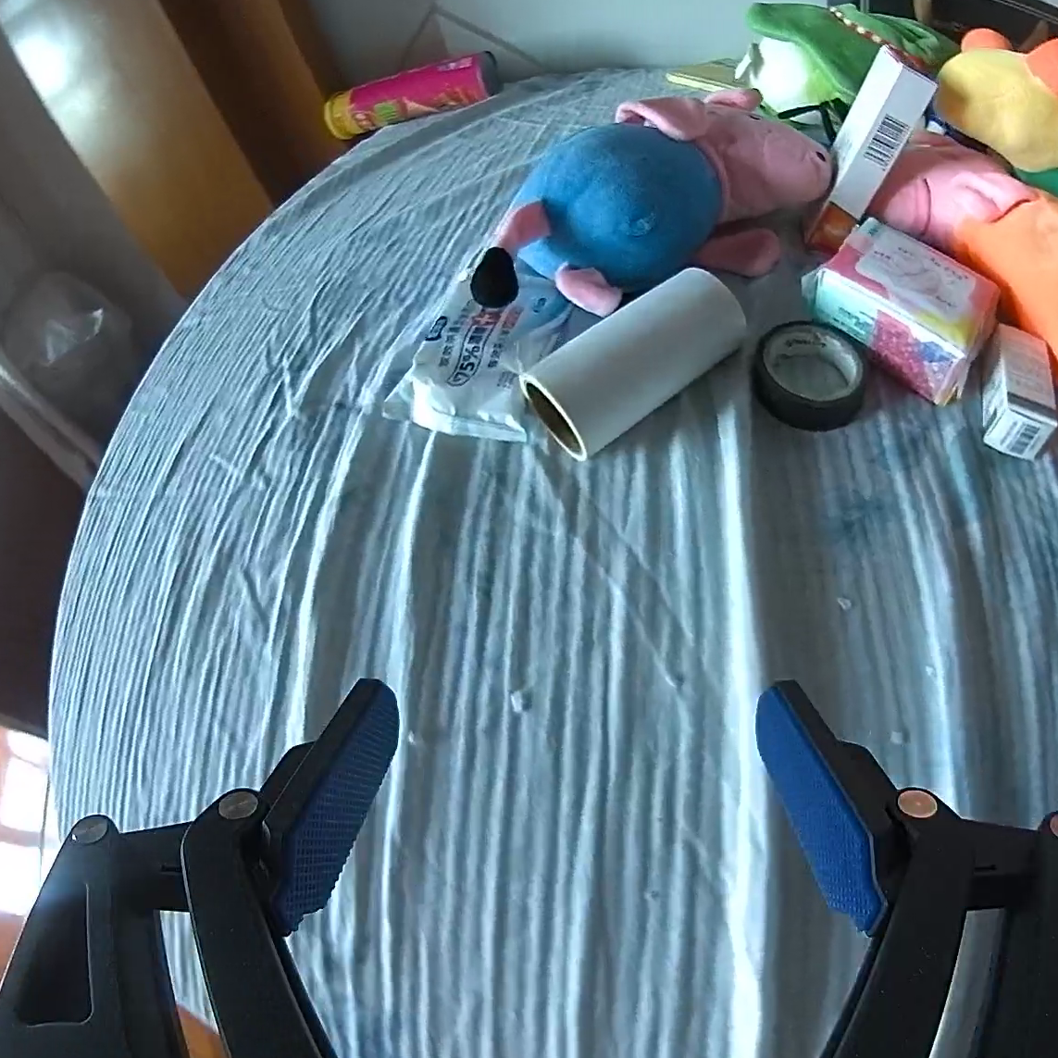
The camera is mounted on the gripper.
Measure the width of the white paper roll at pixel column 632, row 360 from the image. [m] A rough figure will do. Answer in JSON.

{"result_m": 0.05}

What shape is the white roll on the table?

A hollow cylinder

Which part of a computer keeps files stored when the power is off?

The hard drive or SSD

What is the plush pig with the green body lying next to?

The plush pig's body is blue, not green, and it lies next to a white roll and a white packet.

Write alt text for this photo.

A gripper with two jaws reaches over a cloth-covered table with soft toys, small boxes and rolls at the far side.

